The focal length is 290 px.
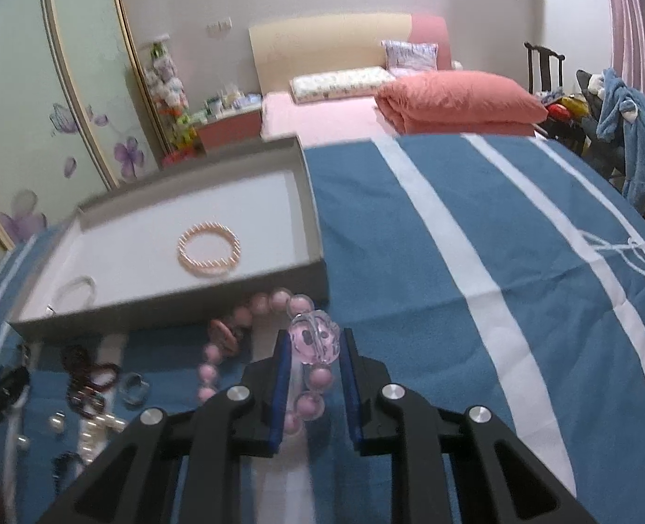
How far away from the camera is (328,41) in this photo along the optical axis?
1.57 m

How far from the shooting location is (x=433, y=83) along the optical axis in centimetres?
91.6

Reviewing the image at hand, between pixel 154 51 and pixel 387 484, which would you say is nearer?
pixel 387 484

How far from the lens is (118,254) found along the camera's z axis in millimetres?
240

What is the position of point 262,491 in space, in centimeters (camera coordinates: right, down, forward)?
(-2.7, 10.5, 9.9)

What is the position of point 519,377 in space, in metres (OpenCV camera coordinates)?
(0.106, 0.061, 0.118)

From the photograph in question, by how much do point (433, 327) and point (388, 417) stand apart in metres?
0.09

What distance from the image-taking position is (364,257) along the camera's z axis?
0.641 feet

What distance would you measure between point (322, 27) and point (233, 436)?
219.7 centimetres

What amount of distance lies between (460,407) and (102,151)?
5.804ft

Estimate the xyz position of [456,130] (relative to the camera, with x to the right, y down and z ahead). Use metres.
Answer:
(0.527, -0.515, 0.954)

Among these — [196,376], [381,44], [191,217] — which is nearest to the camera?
[196,376]

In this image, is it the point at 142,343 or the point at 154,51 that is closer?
the point at 142,343

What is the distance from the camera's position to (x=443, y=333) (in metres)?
0.15

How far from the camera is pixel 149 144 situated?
5.596ft

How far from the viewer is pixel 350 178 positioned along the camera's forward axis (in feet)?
0.89

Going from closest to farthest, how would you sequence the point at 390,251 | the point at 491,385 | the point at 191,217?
the point at 491,385 → the point at 390,251 → the point at 191,217

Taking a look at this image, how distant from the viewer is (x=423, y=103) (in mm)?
890

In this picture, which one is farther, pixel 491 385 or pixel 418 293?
pixel 418 293

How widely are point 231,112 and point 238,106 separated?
0.08 meters

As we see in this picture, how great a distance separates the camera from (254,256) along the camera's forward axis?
0.21 meters

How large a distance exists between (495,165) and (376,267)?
0.21 meters

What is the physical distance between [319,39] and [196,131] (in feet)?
3.51
